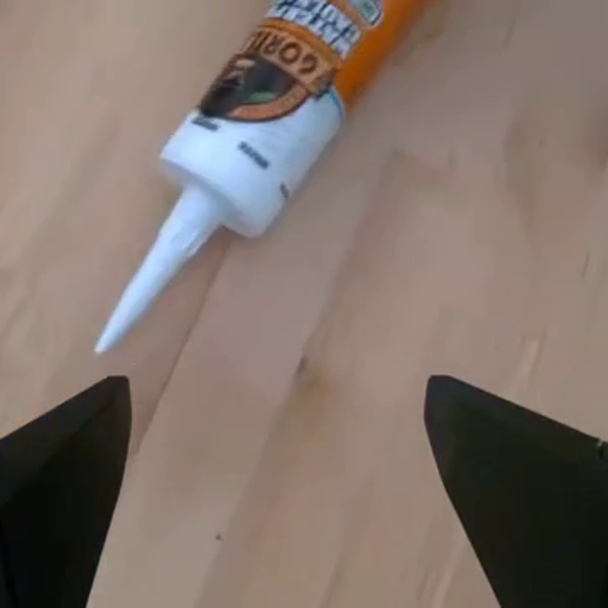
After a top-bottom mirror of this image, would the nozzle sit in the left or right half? left
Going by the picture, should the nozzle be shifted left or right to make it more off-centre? left
